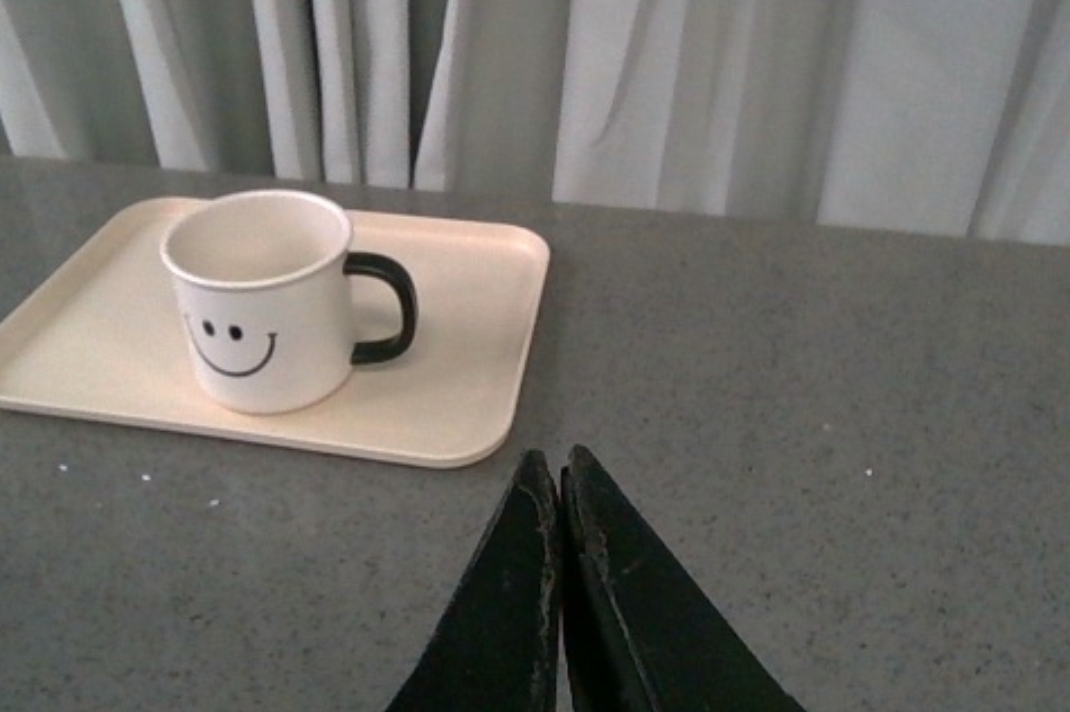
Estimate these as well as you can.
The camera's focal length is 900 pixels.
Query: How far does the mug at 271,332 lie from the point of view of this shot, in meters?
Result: 0.426
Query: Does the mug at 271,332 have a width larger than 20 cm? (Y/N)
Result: N.
